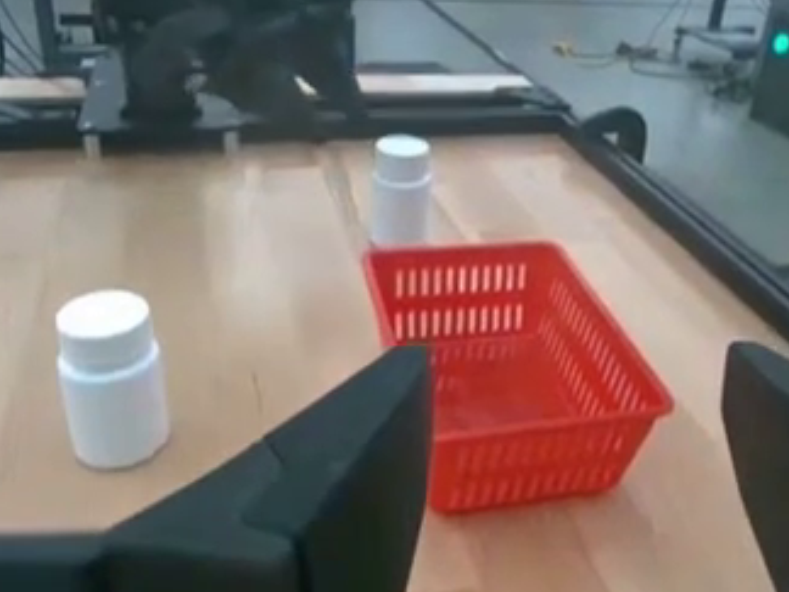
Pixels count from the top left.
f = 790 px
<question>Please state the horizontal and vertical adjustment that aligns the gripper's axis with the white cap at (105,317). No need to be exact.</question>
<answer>You'd move 18 cm left and 8 cm down.</answer>
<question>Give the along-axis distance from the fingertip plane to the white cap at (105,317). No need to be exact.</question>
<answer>About 20 cm along the axis.</answer>
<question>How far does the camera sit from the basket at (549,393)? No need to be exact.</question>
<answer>About 42 cm from the camera.</answer>
